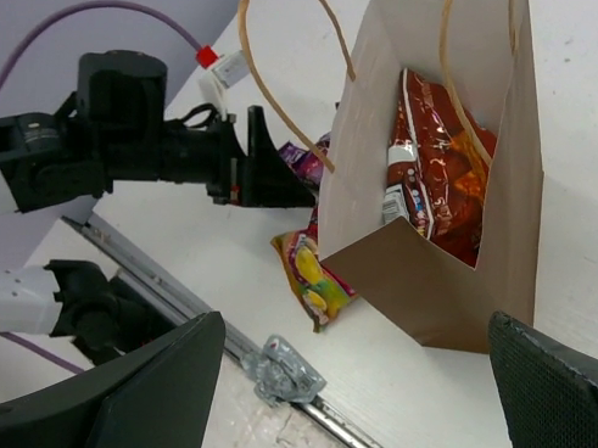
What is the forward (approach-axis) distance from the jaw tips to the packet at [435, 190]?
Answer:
Still 19 cm.
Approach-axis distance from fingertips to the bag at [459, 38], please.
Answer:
27 cm along the approach axis.
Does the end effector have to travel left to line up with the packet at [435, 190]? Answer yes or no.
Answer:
no
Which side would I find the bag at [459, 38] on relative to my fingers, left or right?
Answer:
Right, as far as I can tell.
